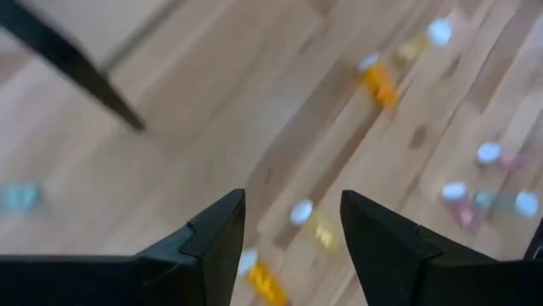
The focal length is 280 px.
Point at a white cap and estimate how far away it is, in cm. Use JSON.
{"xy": [439, 29], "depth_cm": 30.7}
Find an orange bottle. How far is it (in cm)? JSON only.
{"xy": [376, 79], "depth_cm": 33.9}
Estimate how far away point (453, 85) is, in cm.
38.7
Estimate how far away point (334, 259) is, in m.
0.32
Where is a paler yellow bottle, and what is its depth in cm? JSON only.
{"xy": [306, 217], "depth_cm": 31.5}
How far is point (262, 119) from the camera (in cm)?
30.7
